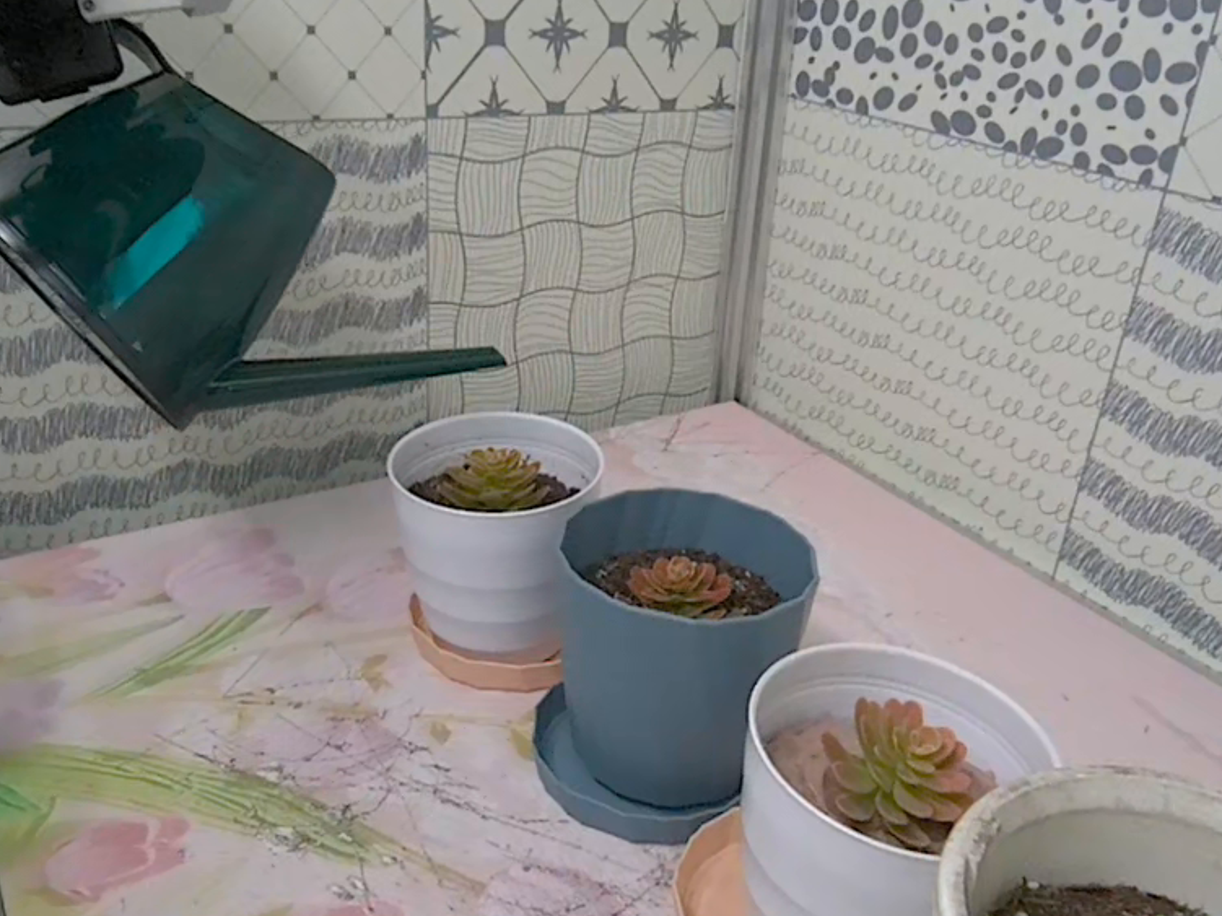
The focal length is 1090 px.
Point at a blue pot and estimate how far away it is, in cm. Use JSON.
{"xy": [658, 672], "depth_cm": 52.8}
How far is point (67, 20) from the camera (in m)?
0.572
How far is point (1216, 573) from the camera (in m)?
0.750
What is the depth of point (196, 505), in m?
0.890
